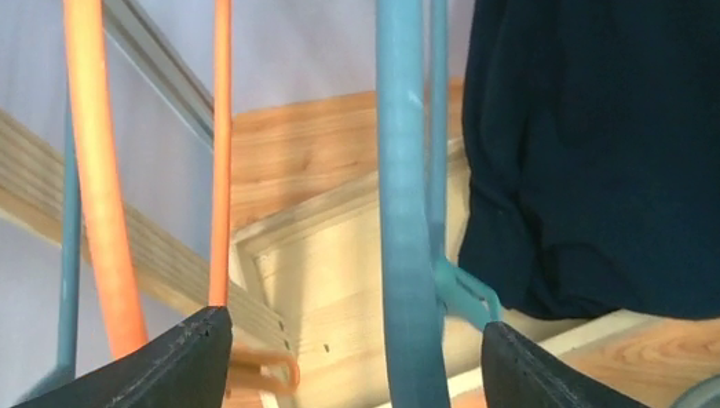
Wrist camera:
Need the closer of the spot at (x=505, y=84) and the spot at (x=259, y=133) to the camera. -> the spot at (x=505, y=84)
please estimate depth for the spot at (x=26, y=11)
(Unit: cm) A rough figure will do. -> around 46cm
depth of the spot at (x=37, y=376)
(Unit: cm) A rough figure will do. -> around 41cm
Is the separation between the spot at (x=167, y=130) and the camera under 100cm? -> yes
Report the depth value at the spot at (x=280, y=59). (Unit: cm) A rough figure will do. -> around 67cm
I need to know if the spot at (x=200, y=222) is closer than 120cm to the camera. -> yes
